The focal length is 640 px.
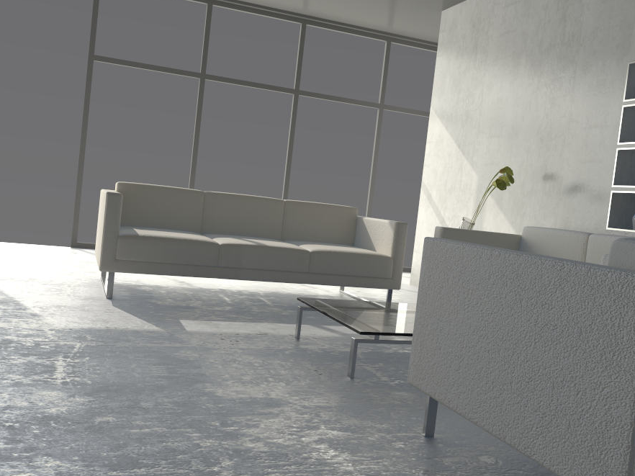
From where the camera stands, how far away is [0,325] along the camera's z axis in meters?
2.66

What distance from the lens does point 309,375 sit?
2.44 m

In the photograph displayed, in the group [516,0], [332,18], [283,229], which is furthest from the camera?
[332,18]

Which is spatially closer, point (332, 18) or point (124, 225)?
point (124, 225)

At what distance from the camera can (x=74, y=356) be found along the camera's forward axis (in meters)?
2.33

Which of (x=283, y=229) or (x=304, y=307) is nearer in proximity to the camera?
(x=304, y=307)

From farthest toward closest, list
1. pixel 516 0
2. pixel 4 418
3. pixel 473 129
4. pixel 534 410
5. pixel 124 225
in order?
pixel 473 129, pixel 516 0, pixel 124 225, pixel 4 418, pixel 534 410

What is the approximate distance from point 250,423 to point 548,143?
10.8 ft

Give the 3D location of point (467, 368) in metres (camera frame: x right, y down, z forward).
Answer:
(0.38, 0.33, 1.63)

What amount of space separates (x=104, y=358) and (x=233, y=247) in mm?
1474

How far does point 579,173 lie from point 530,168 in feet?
1.52

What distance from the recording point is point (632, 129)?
384 centimetres

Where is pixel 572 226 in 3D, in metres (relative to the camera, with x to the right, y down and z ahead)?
(1.62, -0.07, 4.10)

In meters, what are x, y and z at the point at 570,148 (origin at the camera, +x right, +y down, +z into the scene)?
(1.63, -0.58, 4.17)

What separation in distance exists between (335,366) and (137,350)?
0.80 metres

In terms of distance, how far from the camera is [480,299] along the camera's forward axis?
1.61 metres

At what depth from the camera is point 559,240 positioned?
386cm

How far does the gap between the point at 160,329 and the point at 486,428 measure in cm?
178

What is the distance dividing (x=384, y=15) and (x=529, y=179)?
8.14 ft

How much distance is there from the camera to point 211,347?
2.70 metres

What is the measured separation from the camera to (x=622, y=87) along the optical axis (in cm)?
382

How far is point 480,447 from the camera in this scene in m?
1.89
